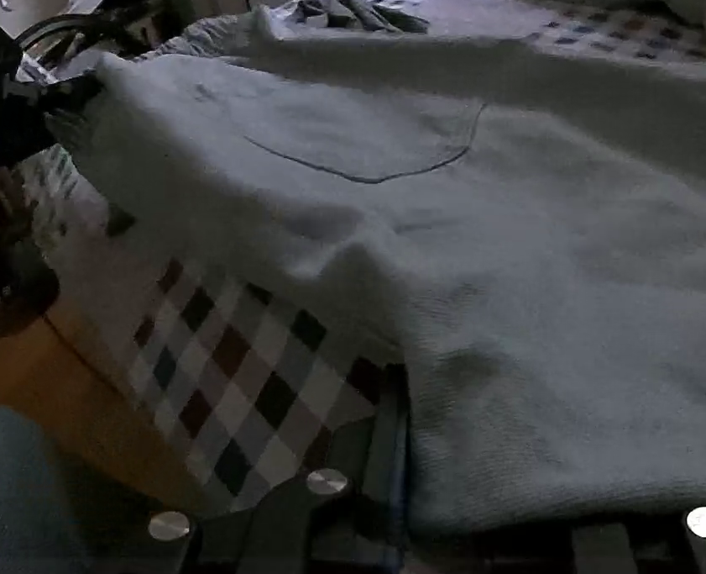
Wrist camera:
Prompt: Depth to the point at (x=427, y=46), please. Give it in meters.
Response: Around 0.324 m.

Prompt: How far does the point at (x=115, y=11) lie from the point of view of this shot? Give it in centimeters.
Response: That's 138.6 cm.

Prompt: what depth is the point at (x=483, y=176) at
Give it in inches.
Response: Estimated at 10.2 in.

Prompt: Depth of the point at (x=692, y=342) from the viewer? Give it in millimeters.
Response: The point at (x=692, y=342) sits about 162 mm away.

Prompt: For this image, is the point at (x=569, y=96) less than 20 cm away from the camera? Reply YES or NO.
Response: NO

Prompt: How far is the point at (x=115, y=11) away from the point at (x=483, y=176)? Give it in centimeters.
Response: Roughly 163.9 cm.

